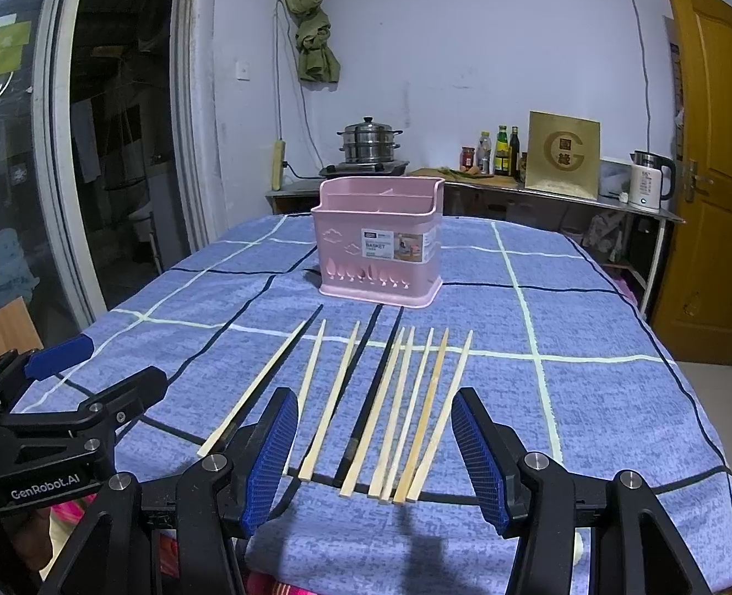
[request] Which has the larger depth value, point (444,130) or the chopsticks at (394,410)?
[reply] point (444,130)
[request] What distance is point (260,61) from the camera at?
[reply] approximately 1.23m
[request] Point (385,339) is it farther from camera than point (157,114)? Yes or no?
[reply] no
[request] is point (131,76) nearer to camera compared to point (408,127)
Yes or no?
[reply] no
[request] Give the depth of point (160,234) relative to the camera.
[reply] approximately 1.83m
